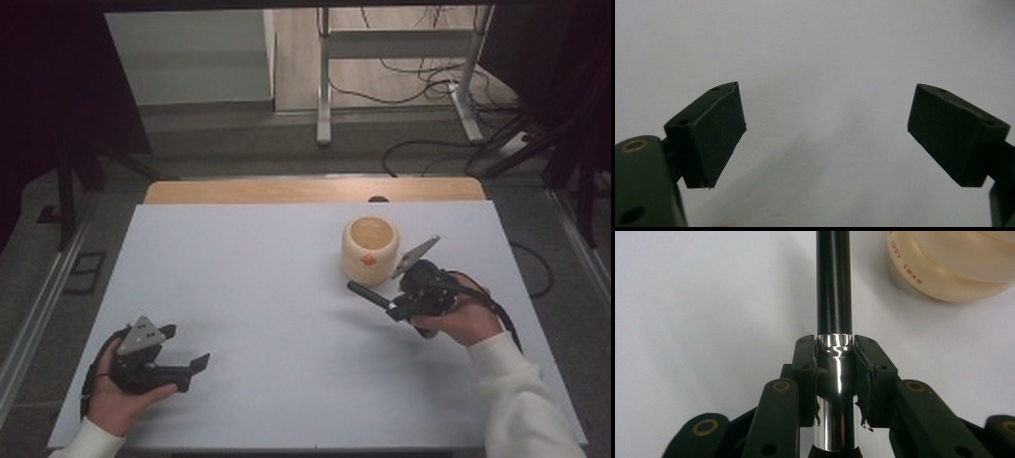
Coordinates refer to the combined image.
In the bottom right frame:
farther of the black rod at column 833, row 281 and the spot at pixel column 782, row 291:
The spot at pixel column 782, row 291
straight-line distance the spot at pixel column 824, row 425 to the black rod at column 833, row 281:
63 millimeters
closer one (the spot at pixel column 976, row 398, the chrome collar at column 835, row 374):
The chrome collar at column 835, row 374
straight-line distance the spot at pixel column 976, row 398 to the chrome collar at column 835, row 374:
126 millimeters
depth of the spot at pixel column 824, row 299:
95 millimeters
